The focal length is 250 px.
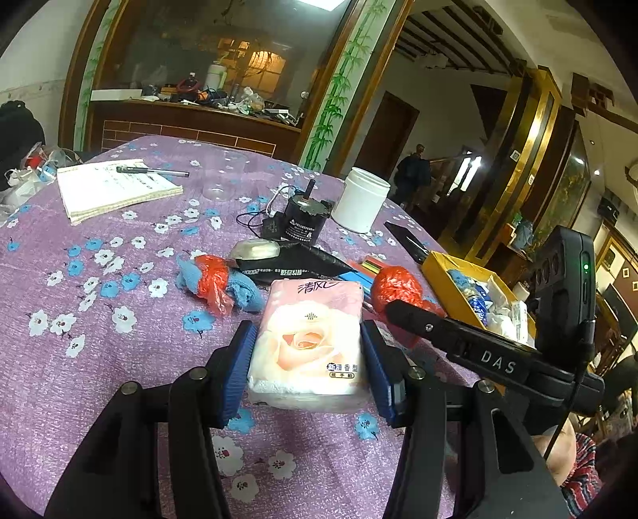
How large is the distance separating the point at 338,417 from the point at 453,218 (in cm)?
243.8

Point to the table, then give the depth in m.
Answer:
(119, 359), 0.122 m

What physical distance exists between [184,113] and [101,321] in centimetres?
113.2

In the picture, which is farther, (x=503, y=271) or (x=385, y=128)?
(x=385, y=128)

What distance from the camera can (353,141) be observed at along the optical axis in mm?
1236

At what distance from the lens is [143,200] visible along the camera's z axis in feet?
0.923

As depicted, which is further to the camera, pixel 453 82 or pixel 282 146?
pixel 453 82

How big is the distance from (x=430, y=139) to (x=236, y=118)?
472.7 cm

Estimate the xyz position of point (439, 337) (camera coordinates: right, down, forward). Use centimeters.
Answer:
(7.5, 4.3, 12.0)

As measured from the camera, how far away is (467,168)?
309.0 centimetres

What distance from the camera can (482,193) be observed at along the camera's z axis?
1.753 metres

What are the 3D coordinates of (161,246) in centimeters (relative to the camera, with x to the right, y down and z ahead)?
(-15.5, -1.7, 23.1)

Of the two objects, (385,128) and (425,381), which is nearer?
(425,381)

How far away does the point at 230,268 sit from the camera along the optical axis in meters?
0.197

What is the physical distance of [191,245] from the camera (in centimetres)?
24.9

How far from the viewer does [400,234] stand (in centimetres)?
53.3

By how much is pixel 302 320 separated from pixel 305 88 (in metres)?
1.372

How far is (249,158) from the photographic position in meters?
0.584
